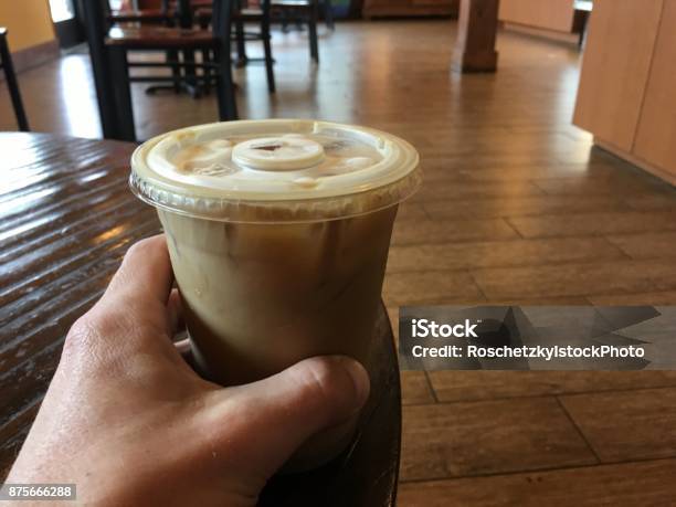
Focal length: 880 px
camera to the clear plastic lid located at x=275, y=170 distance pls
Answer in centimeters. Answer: Roughly 29.5 centimeters.
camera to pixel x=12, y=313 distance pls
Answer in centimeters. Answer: Roughly 39.7 centimeters.
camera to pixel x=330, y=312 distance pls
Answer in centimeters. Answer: Roughly 29.2 centimeters.
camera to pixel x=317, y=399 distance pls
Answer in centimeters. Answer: Roughly 27.7 centimeters.
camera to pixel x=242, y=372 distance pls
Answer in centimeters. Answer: Roughly 30.2 centimeters.
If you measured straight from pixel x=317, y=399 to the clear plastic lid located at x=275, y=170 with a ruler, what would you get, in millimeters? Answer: Roughly 77 millimeters.
